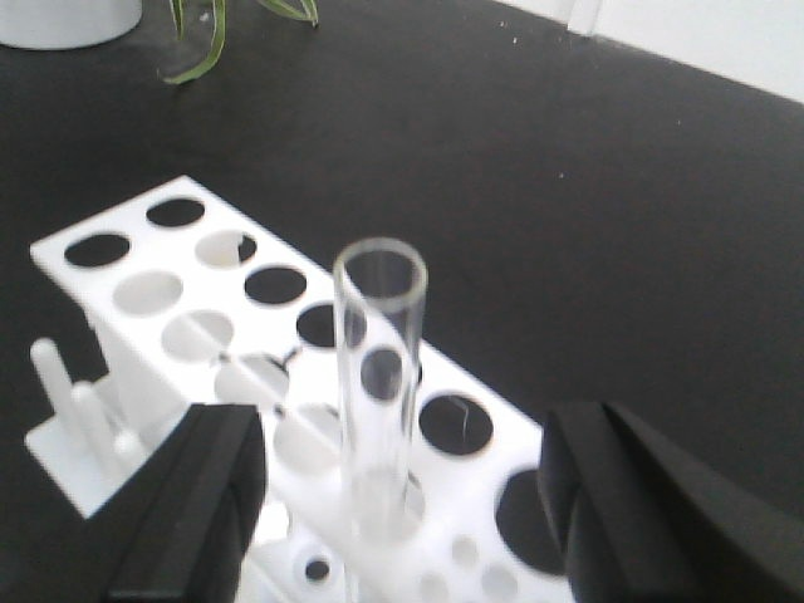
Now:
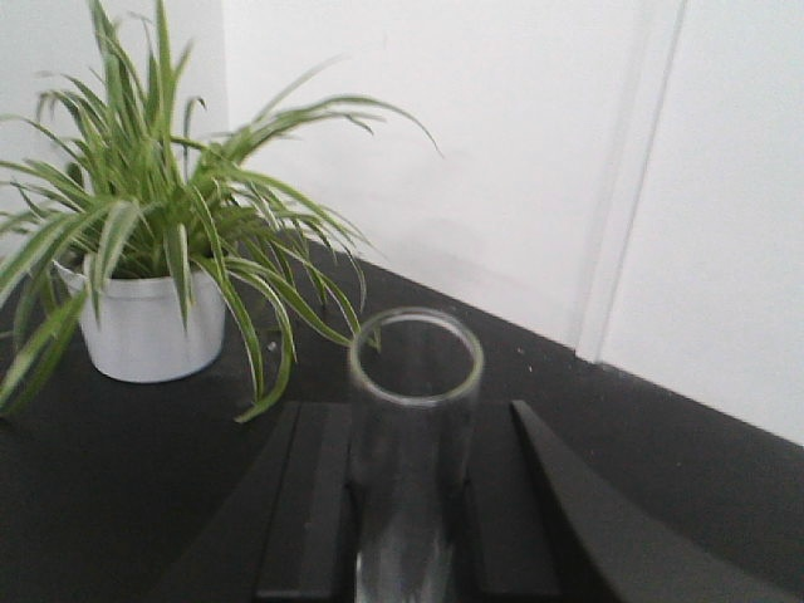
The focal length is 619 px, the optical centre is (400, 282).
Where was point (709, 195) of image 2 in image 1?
out of view
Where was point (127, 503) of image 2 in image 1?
[38, 159]
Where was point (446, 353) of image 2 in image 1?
on the gripper
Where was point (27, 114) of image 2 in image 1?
out of view
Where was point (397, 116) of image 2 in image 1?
out of view
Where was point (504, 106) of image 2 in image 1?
out of view
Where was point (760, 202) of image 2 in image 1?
out of view
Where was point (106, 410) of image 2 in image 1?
[2, 74]
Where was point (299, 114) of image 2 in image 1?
out of view
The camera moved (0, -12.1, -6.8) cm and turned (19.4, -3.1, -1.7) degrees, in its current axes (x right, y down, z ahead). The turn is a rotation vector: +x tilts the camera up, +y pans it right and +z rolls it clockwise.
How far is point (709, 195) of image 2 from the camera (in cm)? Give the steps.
Same point in image 1: out of view, so can't triangulate
Estimated depth: about 64.3 cm
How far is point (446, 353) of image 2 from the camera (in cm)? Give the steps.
Same point in image 1: it moves with the camera, so can't triangulate
Estimated depth: about 10.0 cm
